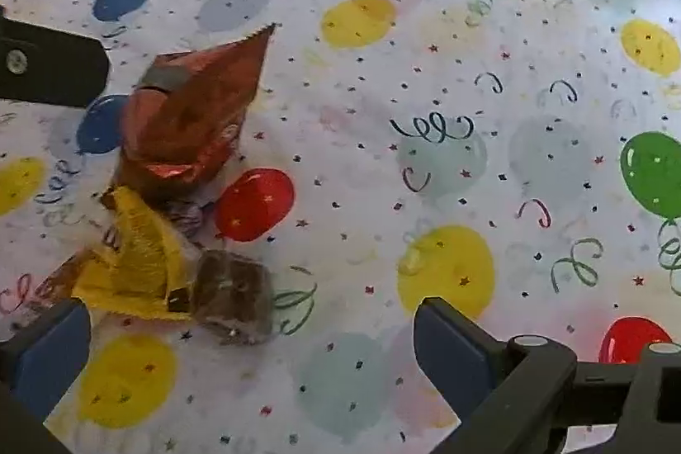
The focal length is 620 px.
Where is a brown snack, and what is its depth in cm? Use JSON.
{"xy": [187, 106], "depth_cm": 24.2}
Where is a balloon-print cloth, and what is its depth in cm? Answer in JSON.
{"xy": [605, 136], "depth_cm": 26.4}
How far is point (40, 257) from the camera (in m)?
0.29
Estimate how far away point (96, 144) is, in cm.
33.2
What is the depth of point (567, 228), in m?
0.24
